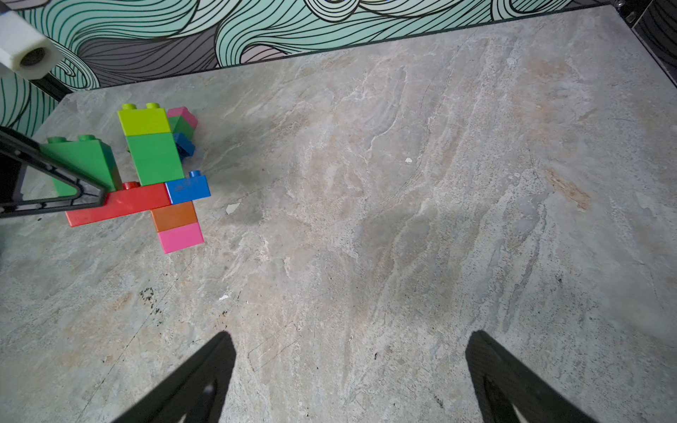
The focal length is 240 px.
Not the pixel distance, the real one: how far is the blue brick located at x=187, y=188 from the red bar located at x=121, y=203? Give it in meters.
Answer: The blue brick located at x=187, y=188 and the red bar located at x=121, y=203 are 0.047 m apart.
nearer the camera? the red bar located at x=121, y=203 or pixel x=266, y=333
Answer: Between the red bar located at x=121, y=203 and pixel x=266, y=333, the lens is nearest to the red bar located at x=121, y=203.
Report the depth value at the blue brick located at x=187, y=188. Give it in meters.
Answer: The camera depth at the blue brick located at x=187, y=188 is 0.214 m.
